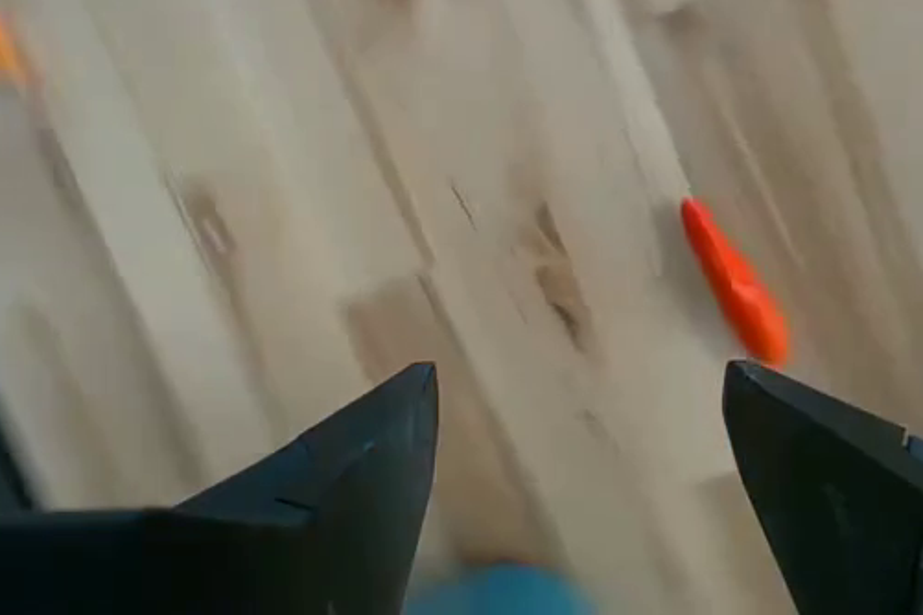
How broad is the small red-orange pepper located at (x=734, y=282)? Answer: Roughly 14 millimeters
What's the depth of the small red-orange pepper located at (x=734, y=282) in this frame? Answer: Roughly 182 millimeters
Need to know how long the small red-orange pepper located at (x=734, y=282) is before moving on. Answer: Roughly 61 millimeters
